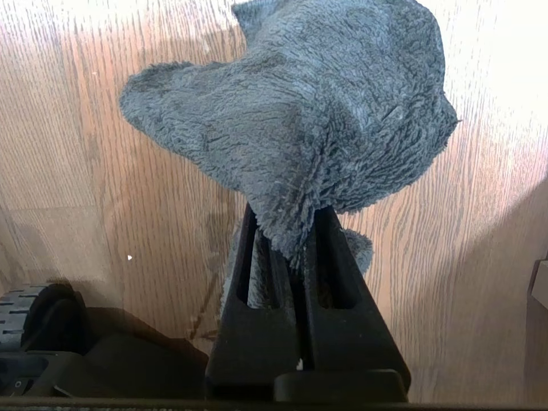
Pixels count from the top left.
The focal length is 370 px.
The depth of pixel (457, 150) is 48.1 centimeters.
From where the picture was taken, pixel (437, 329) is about 57.8 centimeters away.
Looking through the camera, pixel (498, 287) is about 55.7 centimeters away.
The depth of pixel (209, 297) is 53.9 centimeters.
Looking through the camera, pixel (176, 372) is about 49.4 centimeters away.
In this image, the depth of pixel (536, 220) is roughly 52.2 centimeters.
